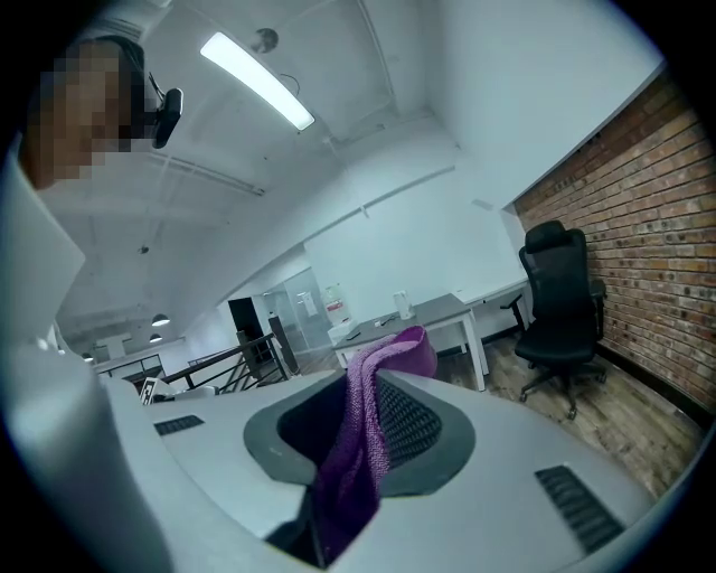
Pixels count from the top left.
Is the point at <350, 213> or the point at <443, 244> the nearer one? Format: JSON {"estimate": "point at <443, 244>"}
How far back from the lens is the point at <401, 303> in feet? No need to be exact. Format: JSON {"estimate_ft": 5}
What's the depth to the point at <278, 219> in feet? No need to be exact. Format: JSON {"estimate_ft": 8}
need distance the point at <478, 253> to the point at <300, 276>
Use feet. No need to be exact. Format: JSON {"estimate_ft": 14}
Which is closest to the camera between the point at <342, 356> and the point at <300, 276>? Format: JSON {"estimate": "point at <342, 356>"}
